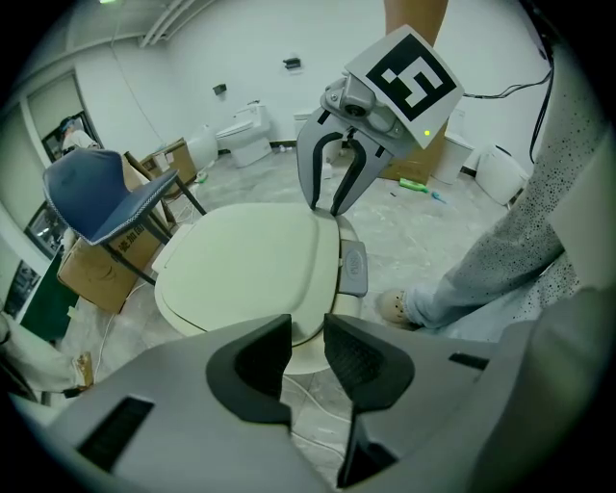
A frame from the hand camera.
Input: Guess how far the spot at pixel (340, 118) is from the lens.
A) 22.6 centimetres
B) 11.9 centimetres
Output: B
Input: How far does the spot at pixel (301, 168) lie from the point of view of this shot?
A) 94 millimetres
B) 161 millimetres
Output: B
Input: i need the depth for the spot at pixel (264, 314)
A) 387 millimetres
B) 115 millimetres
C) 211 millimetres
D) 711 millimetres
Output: B
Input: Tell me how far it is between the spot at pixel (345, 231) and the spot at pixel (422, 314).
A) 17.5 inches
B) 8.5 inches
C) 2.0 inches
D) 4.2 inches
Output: A
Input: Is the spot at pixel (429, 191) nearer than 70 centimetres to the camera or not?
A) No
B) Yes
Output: A
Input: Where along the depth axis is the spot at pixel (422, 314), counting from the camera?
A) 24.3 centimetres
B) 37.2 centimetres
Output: B
